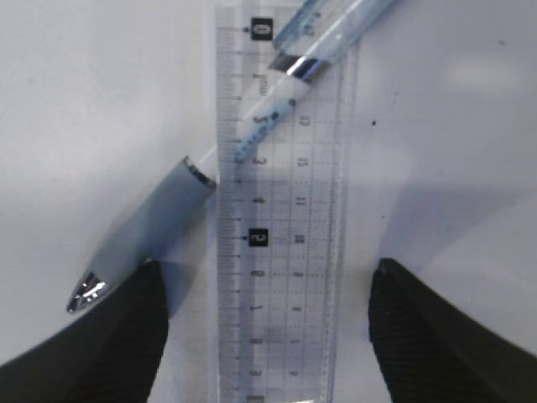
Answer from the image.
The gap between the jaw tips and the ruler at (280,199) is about 26 millimetres.
